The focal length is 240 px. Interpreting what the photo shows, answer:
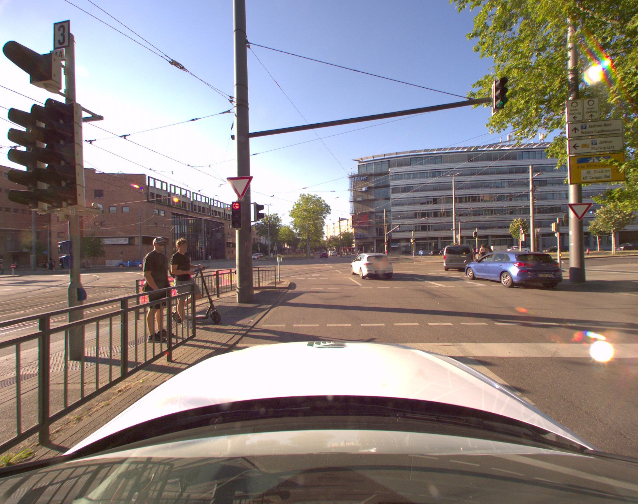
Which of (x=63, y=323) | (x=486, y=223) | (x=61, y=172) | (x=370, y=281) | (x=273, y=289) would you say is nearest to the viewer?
(x=61, y=172)

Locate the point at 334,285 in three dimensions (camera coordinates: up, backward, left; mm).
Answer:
(-1573, -10811, -489)

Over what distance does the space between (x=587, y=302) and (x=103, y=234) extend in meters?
71.6

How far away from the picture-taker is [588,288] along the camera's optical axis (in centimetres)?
898

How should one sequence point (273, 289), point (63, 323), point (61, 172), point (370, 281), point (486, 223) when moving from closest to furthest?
point (61, 172)
point (63, 323)
point (273, 289)
point (370, 281)
point (486, 223)

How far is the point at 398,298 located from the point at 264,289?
5484mm

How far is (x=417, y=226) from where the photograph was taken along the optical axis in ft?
194

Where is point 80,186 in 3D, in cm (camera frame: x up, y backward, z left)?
(84, -315, 321)

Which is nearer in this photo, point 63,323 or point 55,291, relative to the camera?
point 63,323

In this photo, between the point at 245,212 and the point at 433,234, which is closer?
the point at 245,212

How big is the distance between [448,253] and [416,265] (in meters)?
5.63

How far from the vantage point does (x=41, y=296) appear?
35.4ft

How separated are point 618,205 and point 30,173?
59.2 ft

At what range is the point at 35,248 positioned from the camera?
45467 mm

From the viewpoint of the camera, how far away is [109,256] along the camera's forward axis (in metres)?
52.1

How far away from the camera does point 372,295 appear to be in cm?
828

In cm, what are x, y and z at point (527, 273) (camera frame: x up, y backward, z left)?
(-85, -897, -766)

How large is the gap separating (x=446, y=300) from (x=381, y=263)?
17.1 feet

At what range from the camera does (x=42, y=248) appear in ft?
151

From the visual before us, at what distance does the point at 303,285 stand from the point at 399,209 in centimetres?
5383

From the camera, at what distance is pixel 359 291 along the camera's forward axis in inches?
367

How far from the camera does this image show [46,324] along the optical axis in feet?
19.4

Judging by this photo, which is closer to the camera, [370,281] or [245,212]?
[245,212]
